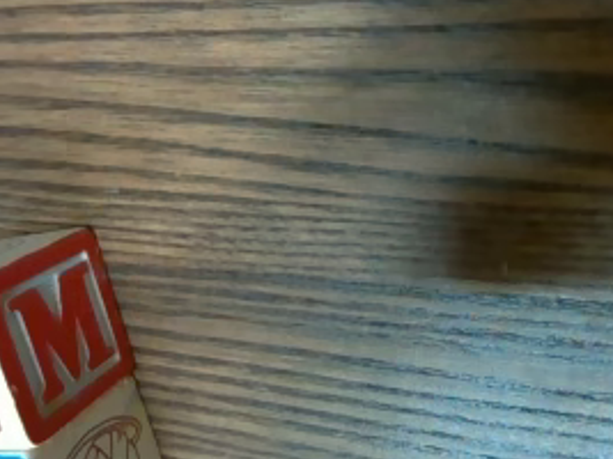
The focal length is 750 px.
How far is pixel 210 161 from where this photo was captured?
0.425ft

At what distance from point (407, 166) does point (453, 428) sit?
0.05 meters

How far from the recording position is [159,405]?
0.494ft

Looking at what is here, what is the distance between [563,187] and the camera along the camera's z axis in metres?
0.11

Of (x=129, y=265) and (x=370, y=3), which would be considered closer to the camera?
(x=370, y=3)

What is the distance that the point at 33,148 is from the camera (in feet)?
0.47

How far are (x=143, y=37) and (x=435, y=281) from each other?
6.3 cm

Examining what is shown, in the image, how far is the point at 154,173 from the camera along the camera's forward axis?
0.14 m

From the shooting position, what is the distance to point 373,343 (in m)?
0.13

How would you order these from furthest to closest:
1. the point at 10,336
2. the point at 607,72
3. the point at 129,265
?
the point at 129,265, the point at 10,336, the point at 607,72

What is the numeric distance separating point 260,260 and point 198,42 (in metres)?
0.04

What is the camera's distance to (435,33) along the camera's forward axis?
10.9 centimetres

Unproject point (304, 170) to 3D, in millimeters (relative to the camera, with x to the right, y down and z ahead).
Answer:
(0, -10, 124)

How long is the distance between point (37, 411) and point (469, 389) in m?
0.07

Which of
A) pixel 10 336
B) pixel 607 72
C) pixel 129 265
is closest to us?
pixel 607 72

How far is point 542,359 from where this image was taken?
117mm

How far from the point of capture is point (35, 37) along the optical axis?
0.14 meters

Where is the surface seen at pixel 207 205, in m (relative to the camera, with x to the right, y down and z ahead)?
(-0.017, -0.004, 0.133)

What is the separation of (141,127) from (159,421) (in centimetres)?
6.0

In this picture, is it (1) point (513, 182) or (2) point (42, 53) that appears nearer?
(1) point (513, 182)

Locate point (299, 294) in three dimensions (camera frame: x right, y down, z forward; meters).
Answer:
(-0.001, 0.011, 0.131)

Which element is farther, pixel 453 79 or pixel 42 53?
pixel 42 53

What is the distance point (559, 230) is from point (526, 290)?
0.036 ft
